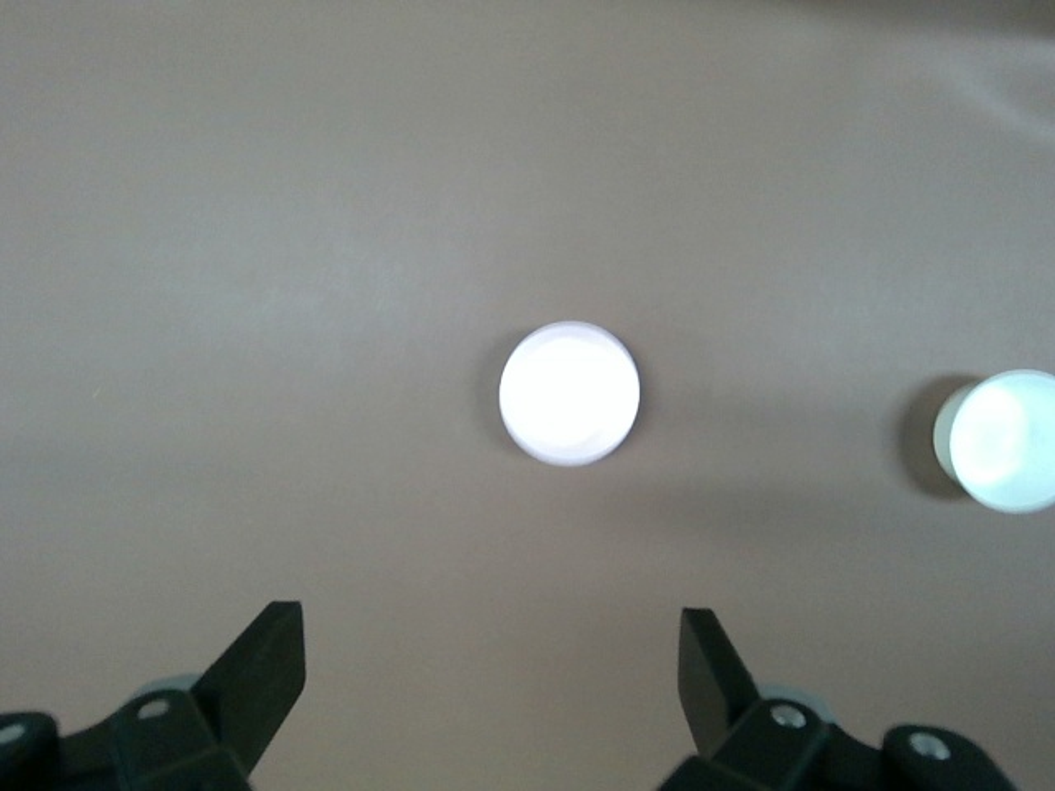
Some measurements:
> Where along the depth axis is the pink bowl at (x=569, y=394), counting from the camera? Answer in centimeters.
The camera is 57.9 centimeters from the pink bowl at (x=569, y=394).
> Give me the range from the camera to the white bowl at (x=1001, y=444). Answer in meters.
That's 0.573 meters.
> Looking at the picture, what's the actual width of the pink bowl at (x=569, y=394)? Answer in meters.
Approximately 0.124 meters.
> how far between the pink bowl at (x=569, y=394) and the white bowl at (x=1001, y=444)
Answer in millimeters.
Roughly 393 millimeters.
